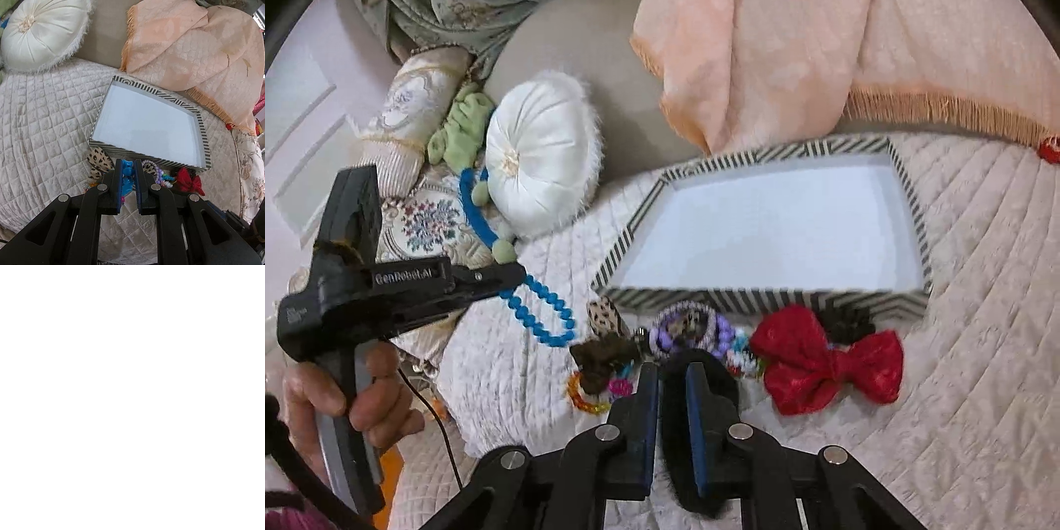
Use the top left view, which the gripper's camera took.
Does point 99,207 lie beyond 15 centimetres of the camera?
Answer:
Nope
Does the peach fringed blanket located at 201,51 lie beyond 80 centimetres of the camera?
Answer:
Nope
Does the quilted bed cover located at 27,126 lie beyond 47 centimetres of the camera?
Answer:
Nope
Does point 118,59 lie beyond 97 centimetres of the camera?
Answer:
Nope
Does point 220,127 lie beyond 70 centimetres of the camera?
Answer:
Nope
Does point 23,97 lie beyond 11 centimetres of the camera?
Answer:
Yep
